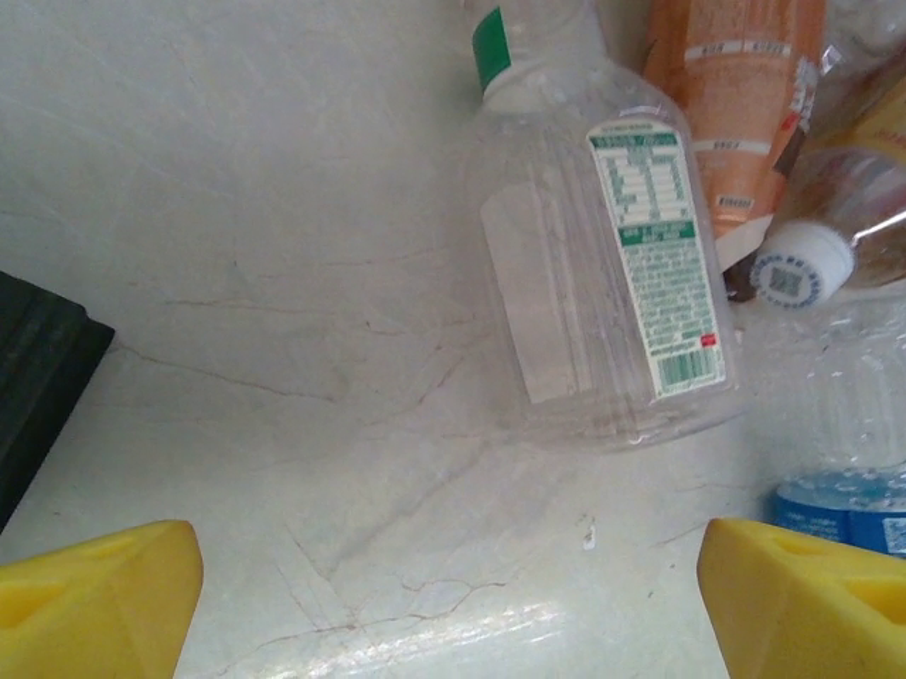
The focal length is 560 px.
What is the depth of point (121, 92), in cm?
15.3
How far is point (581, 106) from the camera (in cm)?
15.2
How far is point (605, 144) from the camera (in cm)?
14.3
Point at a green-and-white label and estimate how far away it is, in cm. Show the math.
Position in the image: (640, 154)
Endpoints: (629, 120), (700, 388)
Size in the image = √((700 - 629)² + (388 - 120)²) = 277 px
Actual size ≈ 7.4 cm
Distance = focal length × actual size / size in the image = 560 × 7.4 / 277 = 15.0 cm
